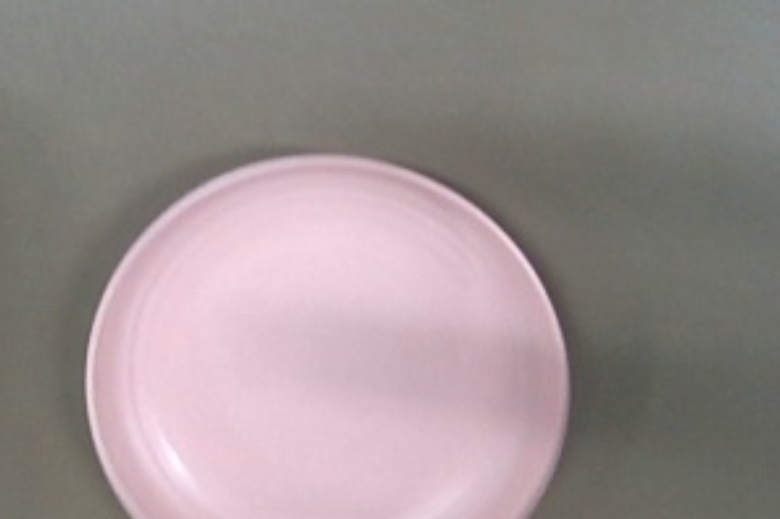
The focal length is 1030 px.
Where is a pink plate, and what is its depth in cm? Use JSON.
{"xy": [328, 380], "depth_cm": 44.3}
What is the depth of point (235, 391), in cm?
44.5
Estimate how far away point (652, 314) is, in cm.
43.5
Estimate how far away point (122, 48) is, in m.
0.417
